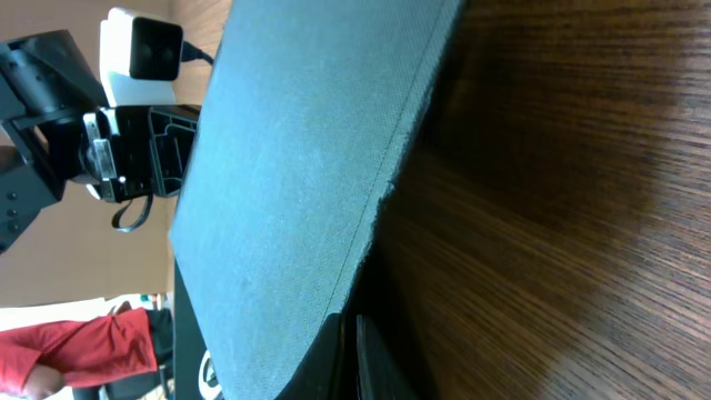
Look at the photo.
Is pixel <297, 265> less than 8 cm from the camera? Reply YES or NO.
NO
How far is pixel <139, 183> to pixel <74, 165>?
8.3 cm
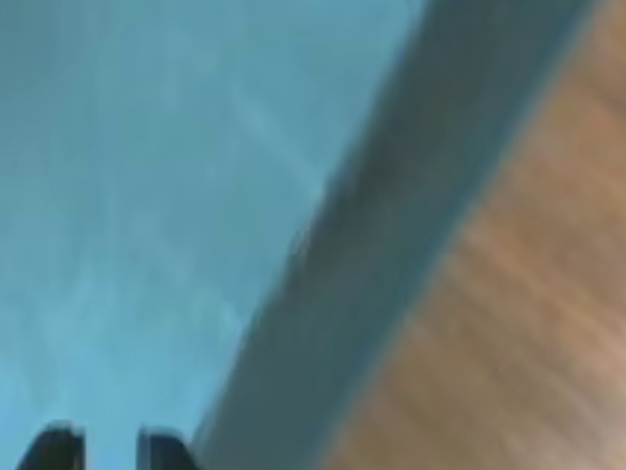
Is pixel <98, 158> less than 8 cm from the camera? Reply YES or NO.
NO
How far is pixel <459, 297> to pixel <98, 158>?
10.1 cm
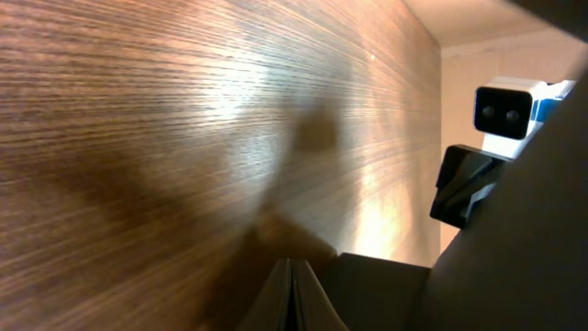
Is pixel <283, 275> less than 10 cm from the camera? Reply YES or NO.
YES
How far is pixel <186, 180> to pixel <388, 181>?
33.2 cm
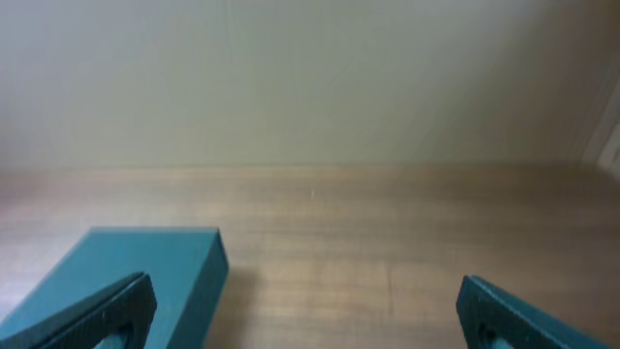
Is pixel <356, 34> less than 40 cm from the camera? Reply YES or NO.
NO
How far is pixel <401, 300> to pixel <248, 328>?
20.7 cm
